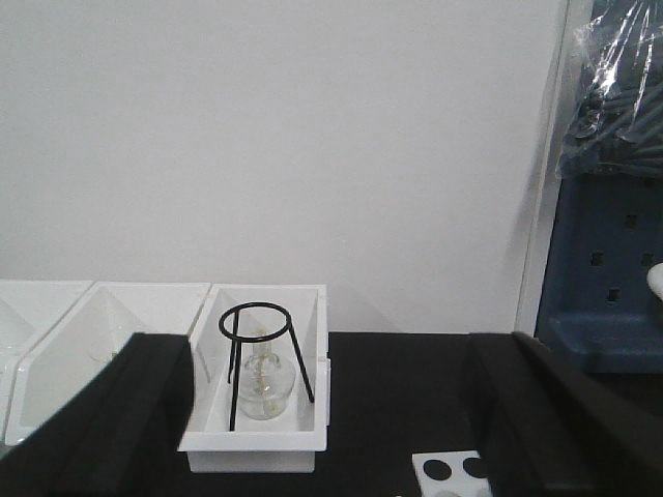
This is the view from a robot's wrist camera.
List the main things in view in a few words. White bins, black ring stand, clear glass bottle, white block with round holes, dark blue panel, clear plastic wrap
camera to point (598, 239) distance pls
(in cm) 70.6
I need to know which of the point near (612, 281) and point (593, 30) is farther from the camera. point near (612, 281)
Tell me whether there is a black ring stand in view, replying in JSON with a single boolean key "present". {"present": true}
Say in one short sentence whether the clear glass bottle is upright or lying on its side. The clear glass bottle is upright.
